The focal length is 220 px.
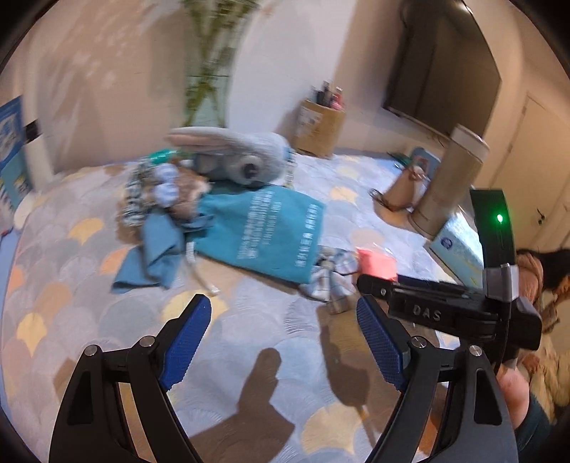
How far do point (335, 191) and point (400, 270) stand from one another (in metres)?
0.164

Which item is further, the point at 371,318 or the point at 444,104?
the point at 444,104

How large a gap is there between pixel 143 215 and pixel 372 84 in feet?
1.875

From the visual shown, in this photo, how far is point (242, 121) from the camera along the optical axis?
38.5cm

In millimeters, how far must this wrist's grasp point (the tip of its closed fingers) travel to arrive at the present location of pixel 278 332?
54

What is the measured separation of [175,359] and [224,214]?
0.497 ft

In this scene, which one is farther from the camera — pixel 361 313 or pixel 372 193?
pixel 372 193

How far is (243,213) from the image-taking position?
7.86 inches

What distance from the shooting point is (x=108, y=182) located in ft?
0.818

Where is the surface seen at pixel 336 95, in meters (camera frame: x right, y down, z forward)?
(0.111, -0.293, 0.375)

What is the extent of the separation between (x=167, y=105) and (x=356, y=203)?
0.365 metres

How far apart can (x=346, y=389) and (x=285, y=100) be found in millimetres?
472

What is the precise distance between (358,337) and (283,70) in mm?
446

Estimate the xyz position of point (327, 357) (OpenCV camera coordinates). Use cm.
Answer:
(3.6, 9.7, 15.5)

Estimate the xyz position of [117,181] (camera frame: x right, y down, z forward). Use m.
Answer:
(-0.250, -0.085, 0.256)

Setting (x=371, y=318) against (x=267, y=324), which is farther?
(x=267, y=324)

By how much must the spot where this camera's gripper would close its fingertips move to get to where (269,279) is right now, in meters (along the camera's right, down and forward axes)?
(-0.012, 0.004, 0.069)

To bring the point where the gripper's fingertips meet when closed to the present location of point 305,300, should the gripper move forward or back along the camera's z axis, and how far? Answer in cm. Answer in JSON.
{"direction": "forward", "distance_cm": 6.0}

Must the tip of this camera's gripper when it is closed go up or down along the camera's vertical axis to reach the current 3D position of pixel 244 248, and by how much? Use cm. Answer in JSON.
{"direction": "up", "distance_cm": 2.5}

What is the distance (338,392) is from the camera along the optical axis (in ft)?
0.440

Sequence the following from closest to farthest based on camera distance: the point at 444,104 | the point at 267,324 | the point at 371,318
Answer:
the point at 371,318 → the point at 267,324 → the point at 444,104

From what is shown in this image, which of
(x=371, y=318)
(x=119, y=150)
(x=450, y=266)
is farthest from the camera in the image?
(x=119, y=150)

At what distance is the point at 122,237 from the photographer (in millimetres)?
192

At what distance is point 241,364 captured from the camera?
0.140 metres

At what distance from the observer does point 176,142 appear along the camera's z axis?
164 mm

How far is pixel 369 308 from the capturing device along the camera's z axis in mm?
99

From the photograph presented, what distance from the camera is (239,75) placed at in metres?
0.312
